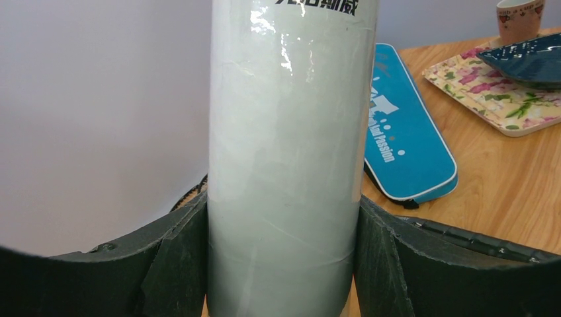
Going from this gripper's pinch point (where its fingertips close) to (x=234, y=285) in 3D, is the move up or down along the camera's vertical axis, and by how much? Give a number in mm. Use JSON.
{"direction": "down", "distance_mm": 25}

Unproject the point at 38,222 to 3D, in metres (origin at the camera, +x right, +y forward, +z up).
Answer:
(-0.468, 0.535, -0.117)

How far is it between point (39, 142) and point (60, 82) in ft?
0.387

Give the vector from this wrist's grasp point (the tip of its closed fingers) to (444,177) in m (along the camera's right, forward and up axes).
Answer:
(0.210, 0.225, -0.004)

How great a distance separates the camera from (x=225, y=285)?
100 millimetres

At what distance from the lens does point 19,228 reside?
1.707 ft

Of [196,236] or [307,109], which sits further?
[196,236]

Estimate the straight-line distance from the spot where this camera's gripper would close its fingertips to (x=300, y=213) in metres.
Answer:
0.059

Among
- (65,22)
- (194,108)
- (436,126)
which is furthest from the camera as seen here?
(194,108)

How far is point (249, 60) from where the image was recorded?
85mm

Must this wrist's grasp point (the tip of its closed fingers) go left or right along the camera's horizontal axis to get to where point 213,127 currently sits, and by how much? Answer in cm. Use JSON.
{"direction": "left", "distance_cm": 2.3}

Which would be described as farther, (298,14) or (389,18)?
(389,18)

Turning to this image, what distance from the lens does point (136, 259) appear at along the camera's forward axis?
7.0 cm

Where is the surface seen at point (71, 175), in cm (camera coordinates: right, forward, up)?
(-42.2, 55.9, -2.8)

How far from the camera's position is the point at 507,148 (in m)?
0.391

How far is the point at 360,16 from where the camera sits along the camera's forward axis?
8.6cm

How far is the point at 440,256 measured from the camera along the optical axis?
0.228 feet

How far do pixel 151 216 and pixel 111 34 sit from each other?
0.399 metres

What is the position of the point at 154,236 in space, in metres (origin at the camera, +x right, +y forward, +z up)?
(-0.039, 0.085, -0.023)

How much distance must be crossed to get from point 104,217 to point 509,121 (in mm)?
766

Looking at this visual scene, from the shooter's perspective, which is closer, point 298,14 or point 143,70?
point 298,14

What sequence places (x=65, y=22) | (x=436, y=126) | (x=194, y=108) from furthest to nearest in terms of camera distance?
1. (x=194, y=108)
2. (x=65, y=22)
3. (x=436, y=126)

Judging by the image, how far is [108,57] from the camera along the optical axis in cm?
57.0

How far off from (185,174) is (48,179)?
0.264 meters

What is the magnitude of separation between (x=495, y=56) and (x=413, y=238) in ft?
1.972

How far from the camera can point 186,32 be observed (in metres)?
0.658

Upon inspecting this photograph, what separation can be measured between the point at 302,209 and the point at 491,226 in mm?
327
